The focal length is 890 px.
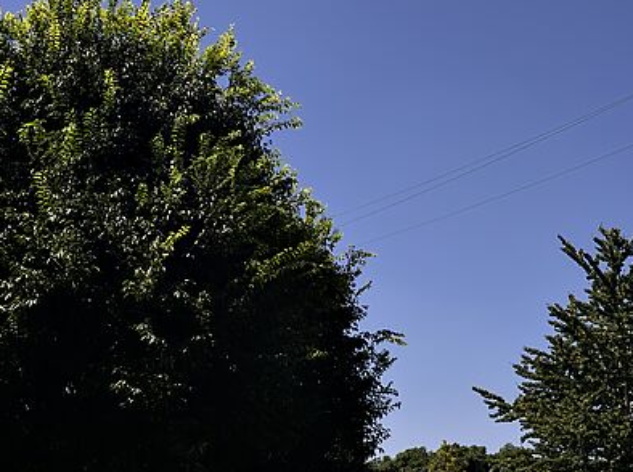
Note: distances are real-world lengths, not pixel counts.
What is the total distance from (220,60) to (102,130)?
385 cm

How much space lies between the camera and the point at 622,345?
123 ft

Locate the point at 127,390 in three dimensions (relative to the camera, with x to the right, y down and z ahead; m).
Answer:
(-2.90, 2.43, 14.10)

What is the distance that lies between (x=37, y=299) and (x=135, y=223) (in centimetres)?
194

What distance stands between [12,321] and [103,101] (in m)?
4.83

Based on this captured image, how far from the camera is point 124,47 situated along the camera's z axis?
713 inches

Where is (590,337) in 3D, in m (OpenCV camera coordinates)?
(12.26, 4.55, 38.45)

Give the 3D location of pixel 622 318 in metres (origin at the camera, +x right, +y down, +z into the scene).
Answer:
(13.45, 3.61, 37.66)

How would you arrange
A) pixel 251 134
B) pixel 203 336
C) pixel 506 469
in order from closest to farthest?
pixel 203 336
pixel 251 134
pixel 506 469

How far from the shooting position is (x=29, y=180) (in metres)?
16.4

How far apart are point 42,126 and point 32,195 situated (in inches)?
51.0

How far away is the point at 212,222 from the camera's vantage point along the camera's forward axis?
1555 cm

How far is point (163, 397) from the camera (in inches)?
561

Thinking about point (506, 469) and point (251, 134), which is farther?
point (506, 469)

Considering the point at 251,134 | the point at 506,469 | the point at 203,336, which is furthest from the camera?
the point at 506,469

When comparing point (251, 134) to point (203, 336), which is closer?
point (203, 336)

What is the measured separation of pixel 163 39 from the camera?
1837 centimetres

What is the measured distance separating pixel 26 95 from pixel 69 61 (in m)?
1.04

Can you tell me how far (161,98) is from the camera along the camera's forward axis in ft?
58.1

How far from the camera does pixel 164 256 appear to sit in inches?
582

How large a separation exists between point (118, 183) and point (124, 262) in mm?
1637

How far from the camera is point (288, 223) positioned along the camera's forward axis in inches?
768
